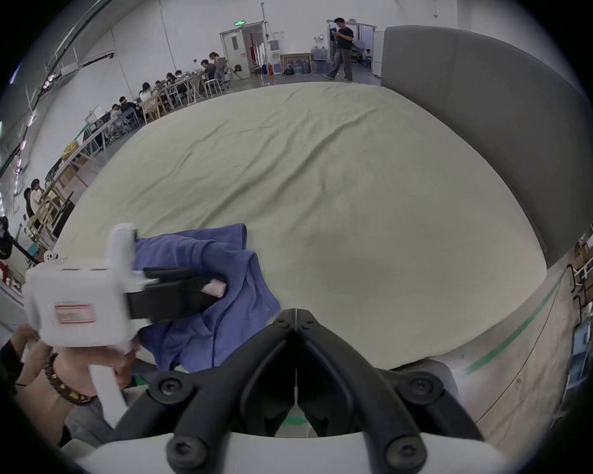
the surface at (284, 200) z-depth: 12.1 inches
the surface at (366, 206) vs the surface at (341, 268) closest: The surface at (341, 268)
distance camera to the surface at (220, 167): 15.1 inches
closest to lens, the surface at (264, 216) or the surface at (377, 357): The surface at (377, 357)
